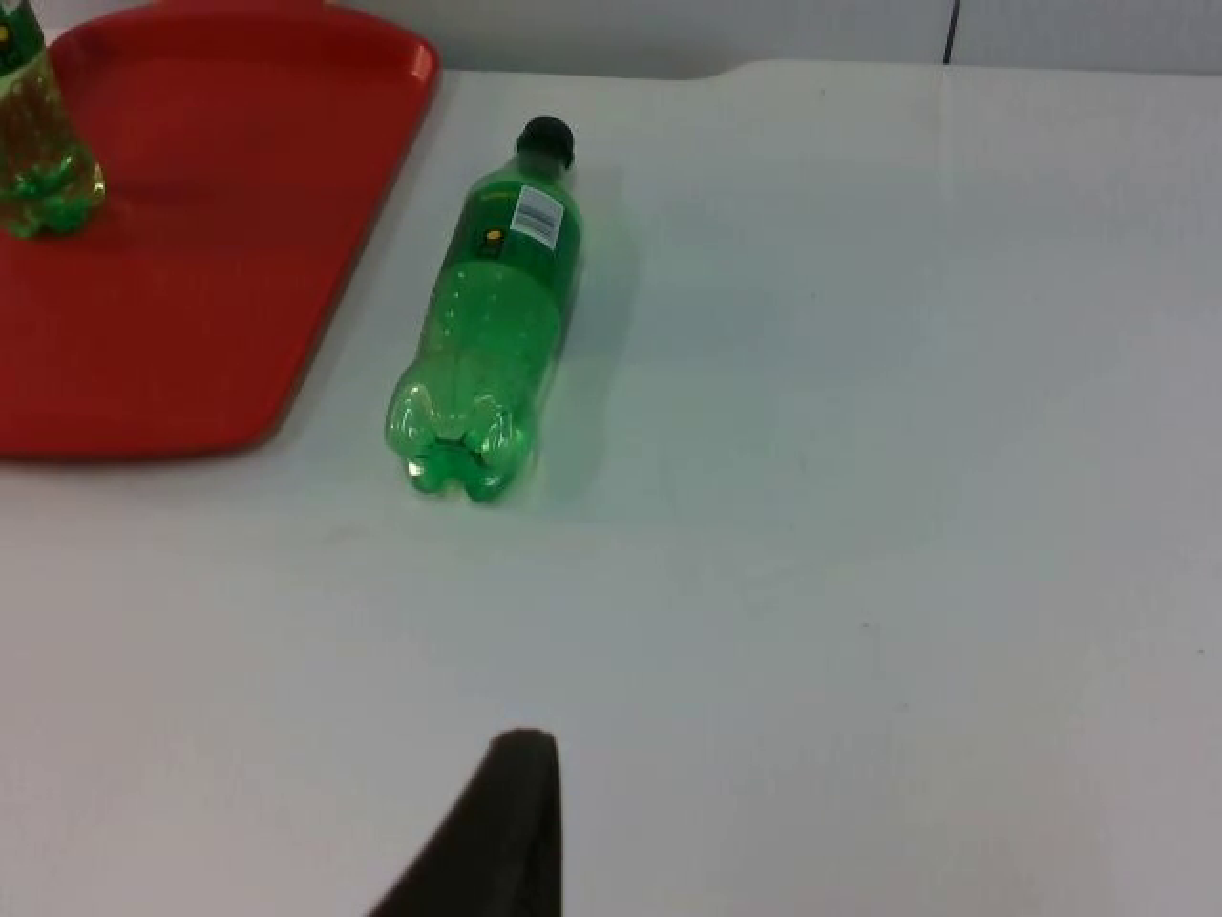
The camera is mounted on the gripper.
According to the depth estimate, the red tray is 702 mm from the camera.
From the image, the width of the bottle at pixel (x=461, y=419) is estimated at 61 mm.
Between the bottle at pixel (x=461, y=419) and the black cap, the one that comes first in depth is the bottle.
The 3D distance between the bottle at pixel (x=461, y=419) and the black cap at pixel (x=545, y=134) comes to 218 mm.
